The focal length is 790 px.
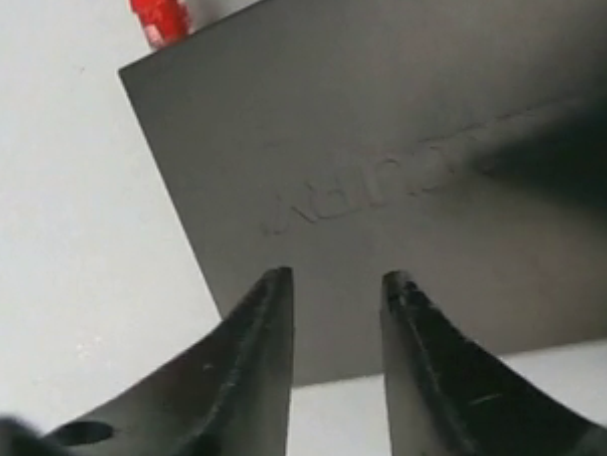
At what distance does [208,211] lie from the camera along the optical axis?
216mm

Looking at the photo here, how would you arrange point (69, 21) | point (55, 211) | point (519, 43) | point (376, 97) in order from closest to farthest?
point (519, 43), point (376, 97), point (69, 21), point (55, 211)

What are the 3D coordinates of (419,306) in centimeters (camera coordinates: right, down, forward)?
(1.8, 1.2, 12.2)

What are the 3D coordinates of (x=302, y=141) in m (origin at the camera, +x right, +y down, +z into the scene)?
(0.000, -0.022, 0.195)

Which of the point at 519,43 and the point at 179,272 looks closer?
the point at 519,43

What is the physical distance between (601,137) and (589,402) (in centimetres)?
9.1

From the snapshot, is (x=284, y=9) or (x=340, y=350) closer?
(x=284, y=9)

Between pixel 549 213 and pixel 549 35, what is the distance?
0.038m

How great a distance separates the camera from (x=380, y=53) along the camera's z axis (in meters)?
0.177

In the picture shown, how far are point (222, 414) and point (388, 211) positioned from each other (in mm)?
113

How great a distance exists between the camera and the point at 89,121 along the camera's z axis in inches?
10.08

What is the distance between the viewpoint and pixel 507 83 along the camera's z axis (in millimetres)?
165

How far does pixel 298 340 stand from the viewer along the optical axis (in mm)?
214

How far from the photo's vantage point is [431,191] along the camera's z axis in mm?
181

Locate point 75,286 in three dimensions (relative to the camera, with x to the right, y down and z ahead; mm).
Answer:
(-81, 20, 284)

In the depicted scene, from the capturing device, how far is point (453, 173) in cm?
17.8

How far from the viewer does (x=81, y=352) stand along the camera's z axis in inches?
11.58

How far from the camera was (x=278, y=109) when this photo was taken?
0.639ft

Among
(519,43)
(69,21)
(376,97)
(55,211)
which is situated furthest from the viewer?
(55,211)

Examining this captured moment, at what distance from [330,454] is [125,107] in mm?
131

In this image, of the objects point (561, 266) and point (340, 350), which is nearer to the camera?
point (561, 266)

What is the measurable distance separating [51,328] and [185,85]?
0.435 feet

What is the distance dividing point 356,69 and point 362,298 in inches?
2.28
